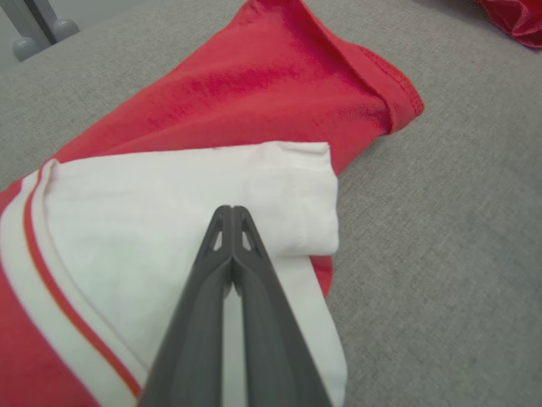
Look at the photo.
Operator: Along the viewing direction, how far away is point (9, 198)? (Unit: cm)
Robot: 9.7 cm
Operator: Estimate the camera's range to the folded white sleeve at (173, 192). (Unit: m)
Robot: 0.106 m
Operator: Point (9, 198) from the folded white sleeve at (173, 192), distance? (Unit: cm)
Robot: 6.7 cm
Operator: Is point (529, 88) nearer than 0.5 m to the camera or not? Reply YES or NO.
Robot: YES
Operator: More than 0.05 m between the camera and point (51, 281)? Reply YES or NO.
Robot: YES
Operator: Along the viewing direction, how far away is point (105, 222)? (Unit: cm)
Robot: 9.4 cm
